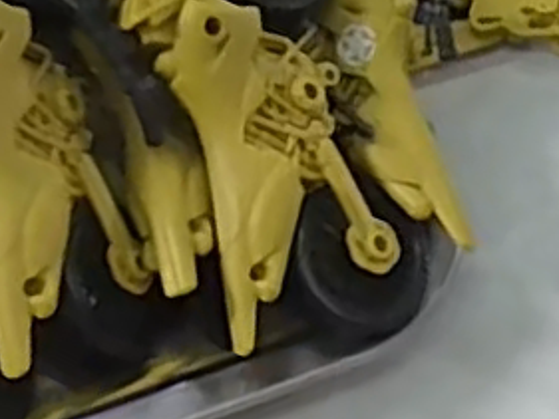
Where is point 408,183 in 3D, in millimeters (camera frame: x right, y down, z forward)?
(33, -7, 287)

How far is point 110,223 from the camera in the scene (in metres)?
0.27

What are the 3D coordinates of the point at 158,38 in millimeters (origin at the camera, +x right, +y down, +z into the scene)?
(-29, -41, 271)

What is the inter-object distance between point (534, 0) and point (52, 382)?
0.18 m

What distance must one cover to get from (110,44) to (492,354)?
0.429ft

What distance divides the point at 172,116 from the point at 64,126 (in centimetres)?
2.6

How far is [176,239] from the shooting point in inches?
10.46

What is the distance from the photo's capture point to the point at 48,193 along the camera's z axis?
0.827 feet

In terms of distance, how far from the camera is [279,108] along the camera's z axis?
277 mm

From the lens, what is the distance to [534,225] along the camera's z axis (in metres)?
0.33

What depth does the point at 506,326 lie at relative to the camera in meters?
0.31

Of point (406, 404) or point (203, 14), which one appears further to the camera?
point (406, 404)

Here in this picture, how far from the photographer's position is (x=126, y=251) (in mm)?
271

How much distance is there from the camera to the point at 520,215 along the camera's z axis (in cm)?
32.7

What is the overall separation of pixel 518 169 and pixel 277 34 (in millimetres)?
93

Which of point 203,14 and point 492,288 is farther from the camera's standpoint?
point 492,288

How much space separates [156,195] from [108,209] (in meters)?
0.01

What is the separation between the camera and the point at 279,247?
0.884ft

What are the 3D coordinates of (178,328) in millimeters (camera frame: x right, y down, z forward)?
(-28, 33, 318)

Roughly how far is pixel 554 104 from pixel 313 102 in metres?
0.10
